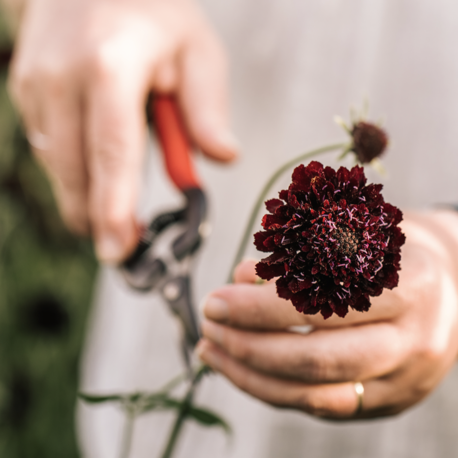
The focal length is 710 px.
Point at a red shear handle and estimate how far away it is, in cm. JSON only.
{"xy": [173, 141], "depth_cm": 39.0}
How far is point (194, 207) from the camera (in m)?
0.35
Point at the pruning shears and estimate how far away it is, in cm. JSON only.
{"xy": [185, 217], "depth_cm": 34.9}
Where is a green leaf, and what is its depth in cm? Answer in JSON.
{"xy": [99, 398], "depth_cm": 28.3}
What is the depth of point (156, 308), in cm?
48.8
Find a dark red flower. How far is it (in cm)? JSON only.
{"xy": [331, 240], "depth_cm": 20.0}
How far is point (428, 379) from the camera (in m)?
0.27
